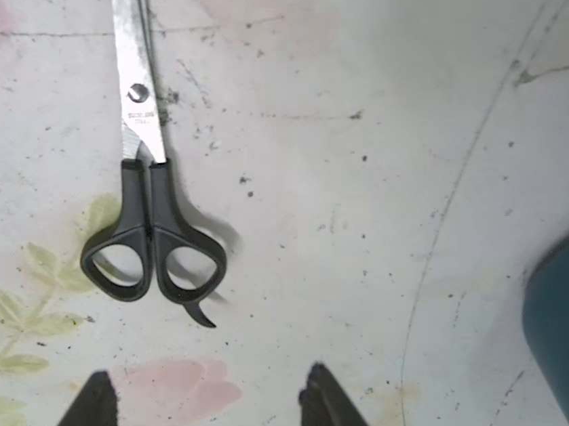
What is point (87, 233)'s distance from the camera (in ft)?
0.544

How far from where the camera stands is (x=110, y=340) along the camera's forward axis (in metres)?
0.206

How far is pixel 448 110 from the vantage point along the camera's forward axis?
156mm

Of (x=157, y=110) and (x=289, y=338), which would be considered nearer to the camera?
(x=157, y=110)

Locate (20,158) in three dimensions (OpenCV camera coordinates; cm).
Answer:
(-8.9, -1.7, 14.0)

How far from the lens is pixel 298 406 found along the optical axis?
256 mm

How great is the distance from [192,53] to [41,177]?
68 mm

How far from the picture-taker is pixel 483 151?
0.553 feet

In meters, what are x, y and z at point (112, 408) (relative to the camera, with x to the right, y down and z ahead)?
(-0.035, 0.036, 0.094)

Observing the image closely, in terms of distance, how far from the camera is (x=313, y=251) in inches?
7.40

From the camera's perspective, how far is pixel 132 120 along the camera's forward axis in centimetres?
13.8

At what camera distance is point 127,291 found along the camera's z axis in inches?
7.12

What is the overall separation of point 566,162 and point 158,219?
14.3 cm

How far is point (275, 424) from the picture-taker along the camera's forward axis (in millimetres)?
265

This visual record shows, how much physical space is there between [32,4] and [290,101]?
0.267 feet

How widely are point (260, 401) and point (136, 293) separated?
0.333ft

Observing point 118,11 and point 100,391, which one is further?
point 118,11

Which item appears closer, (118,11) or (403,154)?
(118,11)

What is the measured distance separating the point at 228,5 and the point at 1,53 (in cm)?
6.8

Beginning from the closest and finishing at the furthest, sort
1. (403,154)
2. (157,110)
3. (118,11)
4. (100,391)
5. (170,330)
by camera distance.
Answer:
1. (100,391)
2. (118,11)
3. (157,110)
4. (403,154)
5. (170,330)

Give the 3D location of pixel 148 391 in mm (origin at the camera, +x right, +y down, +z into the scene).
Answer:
(-69, 81, 233)

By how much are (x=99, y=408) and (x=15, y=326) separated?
0.137 m

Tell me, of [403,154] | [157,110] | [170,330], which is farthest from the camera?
[170,330]
